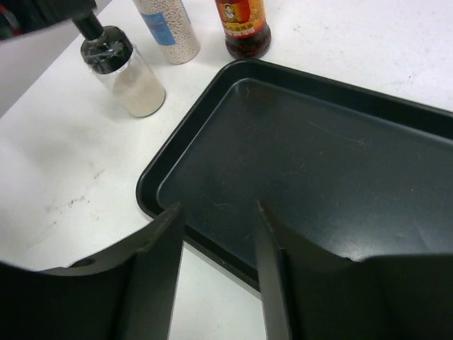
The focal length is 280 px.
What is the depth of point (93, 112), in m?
0.442
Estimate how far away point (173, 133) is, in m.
0.345
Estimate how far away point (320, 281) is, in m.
0.043
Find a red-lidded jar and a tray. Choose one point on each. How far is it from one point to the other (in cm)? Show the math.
Red-lidded jar: pixel (243, 17), depth: about 34.0 cm
Tray: pixel (350, 162), depth: about 29.7 cm
Difference across the image: about 21.2 cm
Depth difference = 34.0 - 29.7 = 4.3 cm
Straight-line distance = sqrt(difference across the image^2 + depth difference^2) = sqrt(21.2^2 + 4.3^2) = 21.6 cm
